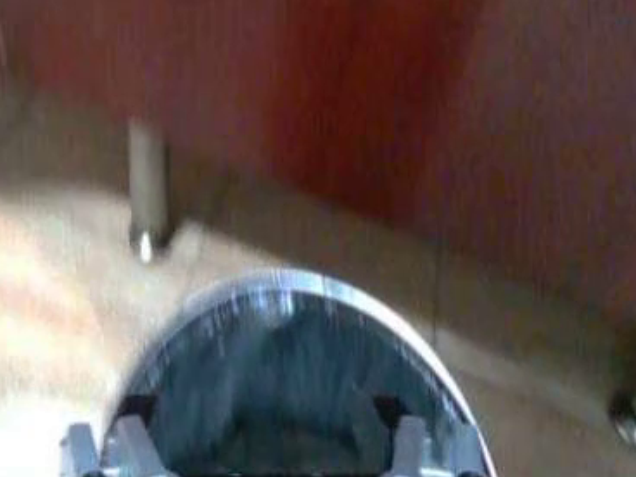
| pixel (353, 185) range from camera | 50 centimeters |
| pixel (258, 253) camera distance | 70 centimeters |
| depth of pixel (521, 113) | 43 centimeters |
